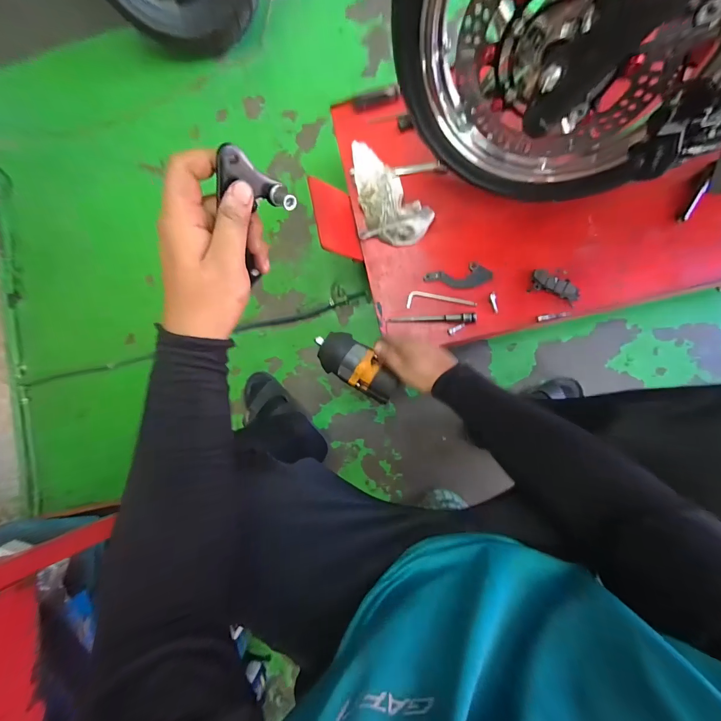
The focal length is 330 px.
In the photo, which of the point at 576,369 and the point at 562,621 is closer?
the point at 562,621

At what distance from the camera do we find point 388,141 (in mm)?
773

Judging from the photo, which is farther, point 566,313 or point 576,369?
point 576,369

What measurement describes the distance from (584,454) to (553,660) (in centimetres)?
21.0

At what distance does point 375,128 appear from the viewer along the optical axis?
2.496 ft

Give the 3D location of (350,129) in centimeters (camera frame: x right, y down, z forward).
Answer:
(-2.3, -53.1, 75.9)

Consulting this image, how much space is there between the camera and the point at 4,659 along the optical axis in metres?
0.382

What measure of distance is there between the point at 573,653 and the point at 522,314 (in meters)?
0.560

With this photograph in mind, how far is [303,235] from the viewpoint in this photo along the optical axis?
2.914 feet

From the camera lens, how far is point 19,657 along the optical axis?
0.395m

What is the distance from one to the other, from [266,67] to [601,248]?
1037mm

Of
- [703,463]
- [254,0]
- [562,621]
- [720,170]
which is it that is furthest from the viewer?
[254,0]

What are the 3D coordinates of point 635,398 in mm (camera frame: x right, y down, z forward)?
(316, 44, 380)

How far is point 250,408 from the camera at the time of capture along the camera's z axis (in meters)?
0.790

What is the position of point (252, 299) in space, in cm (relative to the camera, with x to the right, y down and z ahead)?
(-28.4, -16.0, 87.2)

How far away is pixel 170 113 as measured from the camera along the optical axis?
97.8 centimetres

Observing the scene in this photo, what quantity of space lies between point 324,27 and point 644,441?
1.269 metres

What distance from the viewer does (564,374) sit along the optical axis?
2.609ft

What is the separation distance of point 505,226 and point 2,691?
97.3 centimetres

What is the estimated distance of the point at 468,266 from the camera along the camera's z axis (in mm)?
680

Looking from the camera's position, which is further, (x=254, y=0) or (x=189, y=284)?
(x=254, y=0)

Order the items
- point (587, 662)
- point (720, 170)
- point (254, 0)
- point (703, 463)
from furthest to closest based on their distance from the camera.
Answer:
1. point (254, 0)
2. point (720, 170)
3. point (703, 463)
4. point (587, 662)

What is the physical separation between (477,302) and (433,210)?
0.685 ft
